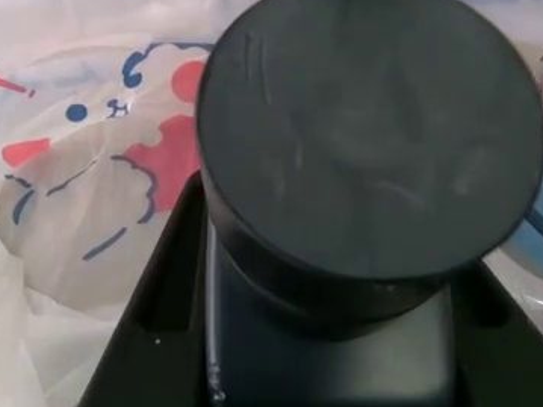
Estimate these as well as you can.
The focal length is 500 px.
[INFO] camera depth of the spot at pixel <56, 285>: 17 centimetres
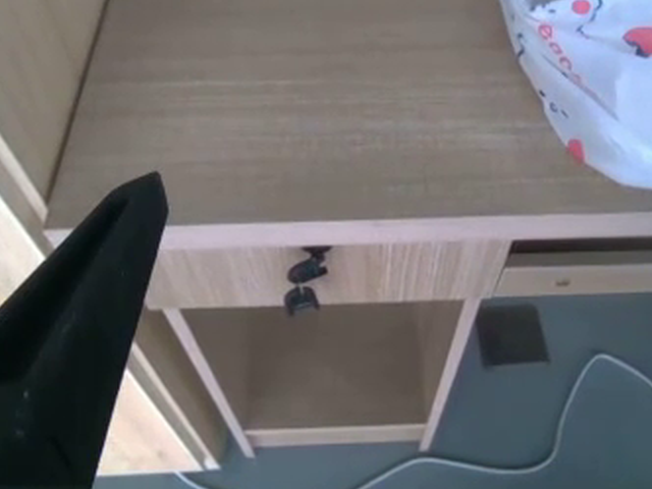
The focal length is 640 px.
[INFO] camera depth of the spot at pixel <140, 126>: 47 centimetres
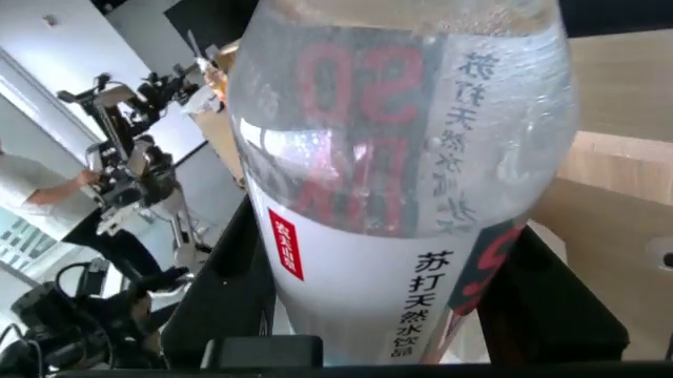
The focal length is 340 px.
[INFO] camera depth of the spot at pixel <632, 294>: 47 centimetres
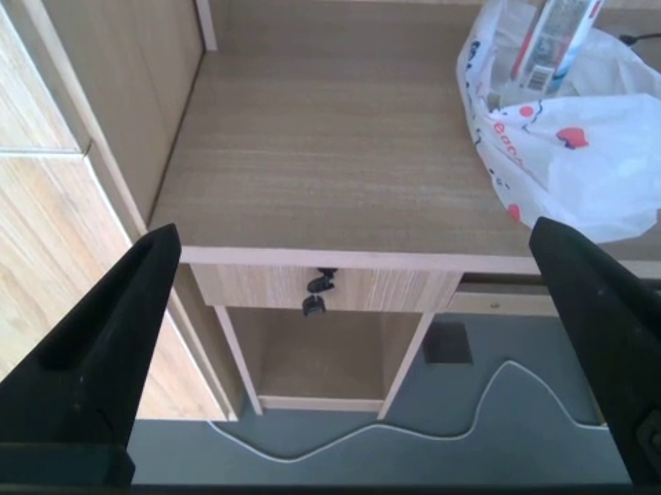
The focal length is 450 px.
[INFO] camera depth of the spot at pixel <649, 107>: 37 centimetres
